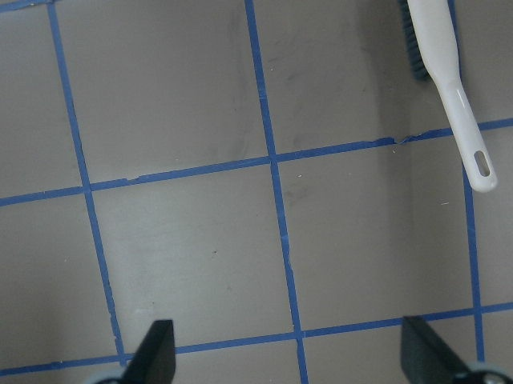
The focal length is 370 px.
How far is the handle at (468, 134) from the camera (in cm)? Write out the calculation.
Physical size ≈ 12.2 cm
Endpoints: (450, 81), (487, 191)
Size in pixels = sqrt((487 - 450)^2 + (191 - 81)^2) = 116 px
Depth = focal length * physical size / size in pixels = 370 * 12.2 / 116 = 38.9 cm
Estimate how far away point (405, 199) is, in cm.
47.3
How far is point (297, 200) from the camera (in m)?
0.478
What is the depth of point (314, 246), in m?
0.485
